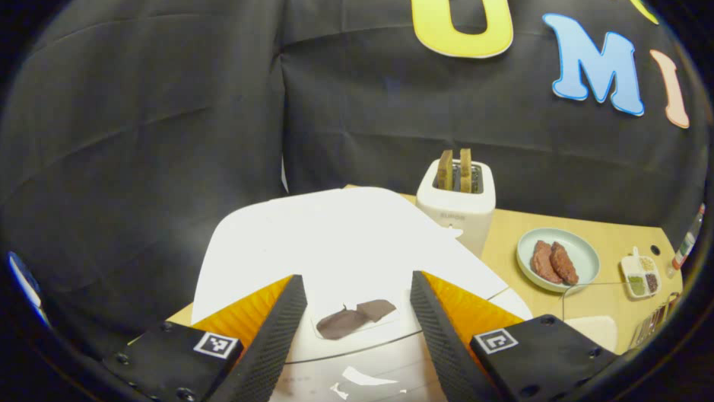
Q: How far would I have to move to get from the spot at pixel <548, 187> to the white toaster at pixel <456, 200> in a straight line? (Unit: centimeters)
A: 46.1
Q: Roughly how much farther back than the white toaster at pixel <456, 200> is the spot at pixel <548, 187>? (Unit: centimeters)
A: 18.9
Q: Estimate the depth separation of the spot at pixel <237, 117> relative to the spot at pixel <531, 38>. (Unit: centimeters)
A: 30.4
Q: How far from the camera would you say the spot at pixel <442, 101> is? (Unit: centimeters)
A: 61.6
Q: How far from the camera would you say the spot at pixel <526, 198> is? (Unit: centimeters)
A: 62.1
Q: between the spot at pixel <321, 15> and the spot at pixel <165, 155> which is further from camera
A: spot at pixel <321, 15>
Q: If you stretched a string from the spot at pixel <321, 15> straight to the spot at pixel <531, 38>, how long would it be? (Unit: centimeters)
A: 71.5
Q: How far off is the spot at pixel <442, 101> from the spot at pixel <237, 117>? (Unit: centimeters)
A: 65.8
